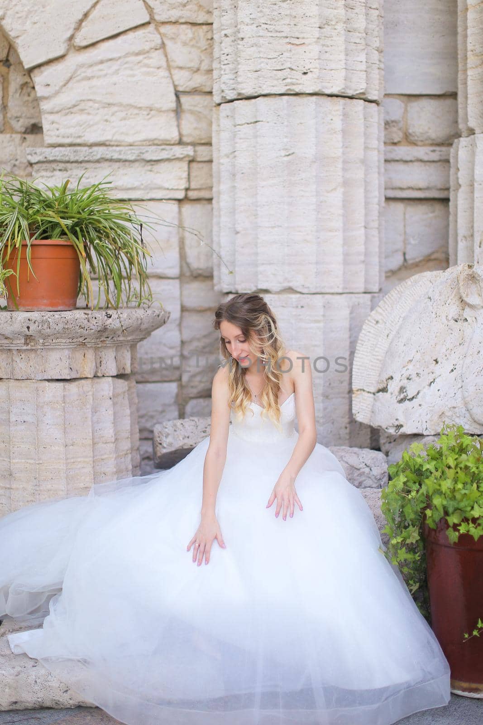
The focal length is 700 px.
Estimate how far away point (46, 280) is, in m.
2.924
